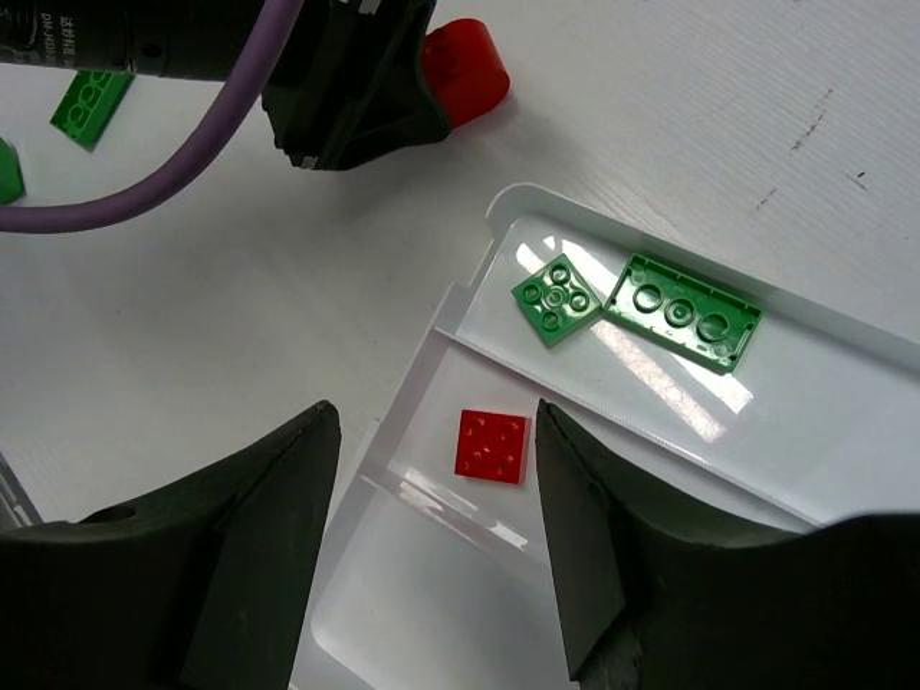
lateral correction for the green lego seen at (557,301): right
measured fingertip distance to the small red studded plastic brick seen at (493,439) (meters): 0.123
the green lego seen at (557,301) depth along approach from the gripper tips (meters): 0.107
